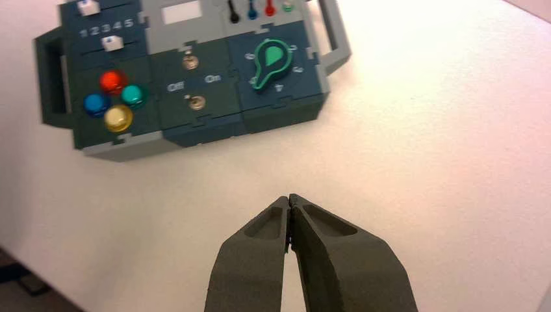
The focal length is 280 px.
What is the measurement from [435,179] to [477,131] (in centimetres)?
9.6

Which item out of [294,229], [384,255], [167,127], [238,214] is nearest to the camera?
[384,255]

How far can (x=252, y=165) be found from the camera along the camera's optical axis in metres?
0.408

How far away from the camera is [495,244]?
37.7cm

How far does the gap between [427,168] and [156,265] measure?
0.413 m

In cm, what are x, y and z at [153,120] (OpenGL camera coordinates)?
(-14.6, 4.1, -33.3)

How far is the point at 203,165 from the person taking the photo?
1.349 ft

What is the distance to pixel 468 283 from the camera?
0.371 metres

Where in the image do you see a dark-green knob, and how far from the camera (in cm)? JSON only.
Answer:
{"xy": [269, 60], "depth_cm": 31.5}

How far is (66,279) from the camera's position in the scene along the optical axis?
39.6 centimetres

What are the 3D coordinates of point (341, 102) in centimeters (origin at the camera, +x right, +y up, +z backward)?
(10.1, 7.8, -41.7)

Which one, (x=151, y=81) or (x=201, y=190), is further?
(x=201, y=190)

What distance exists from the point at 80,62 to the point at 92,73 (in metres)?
0.023

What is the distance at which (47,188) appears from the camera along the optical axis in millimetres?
417

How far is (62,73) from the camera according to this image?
0.369 m

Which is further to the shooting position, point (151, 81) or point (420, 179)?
point (420, 179)

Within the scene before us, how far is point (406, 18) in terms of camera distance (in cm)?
43.2

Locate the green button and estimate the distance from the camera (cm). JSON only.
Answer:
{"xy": [132, 95], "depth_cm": 32.8}

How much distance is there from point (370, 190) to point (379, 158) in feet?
0.162
